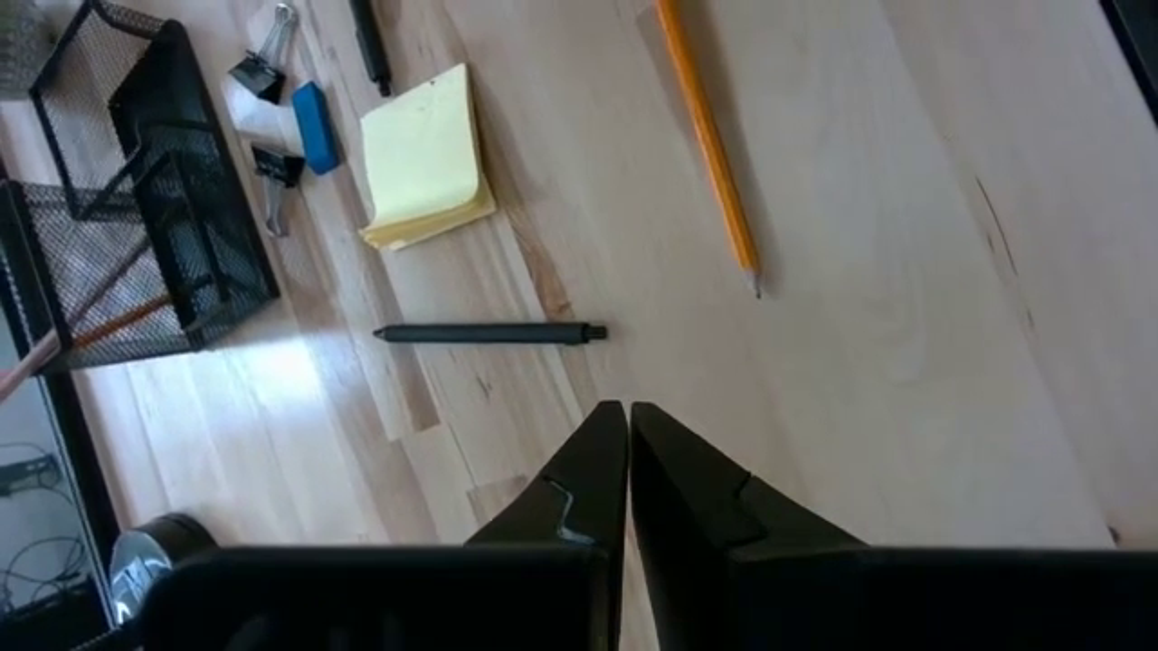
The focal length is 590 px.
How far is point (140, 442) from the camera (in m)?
0.488
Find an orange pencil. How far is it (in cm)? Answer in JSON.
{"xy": [746, 252], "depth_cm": 23.3}
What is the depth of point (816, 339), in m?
0.228
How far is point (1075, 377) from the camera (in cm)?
19.2
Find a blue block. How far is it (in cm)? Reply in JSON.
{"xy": [312, 109], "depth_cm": 33.6}
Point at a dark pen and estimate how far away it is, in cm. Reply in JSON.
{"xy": [371, 46], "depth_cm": 31.2}
